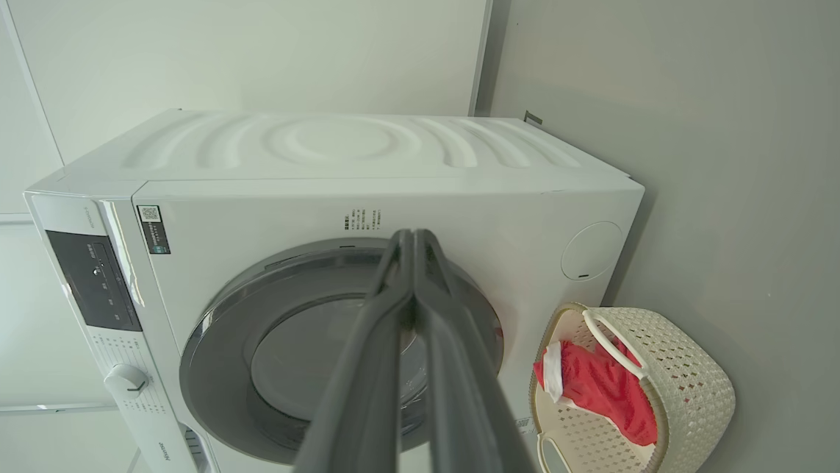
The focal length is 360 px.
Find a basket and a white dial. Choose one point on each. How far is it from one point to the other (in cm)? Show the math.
Basket: at (686, 385), depth ≈ 39.6 cm
White dial: at (127, 382), depth ≈ 50.2 cm
Gap across the image ≈ 71.7 cm
Depth gap = 50.2 − 39.6 = 10.6 cm
Distance = √(gap across the image² + depth gap²) = √(71.7² + 10.6²) = 72.5 cm
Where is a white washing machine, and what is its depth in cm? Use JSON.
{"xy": [222, 218], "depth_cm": 42.3}
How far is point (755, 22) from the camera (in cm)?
38.6
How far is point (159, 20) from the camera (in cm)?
82.5
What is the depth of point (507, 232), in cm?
48.5
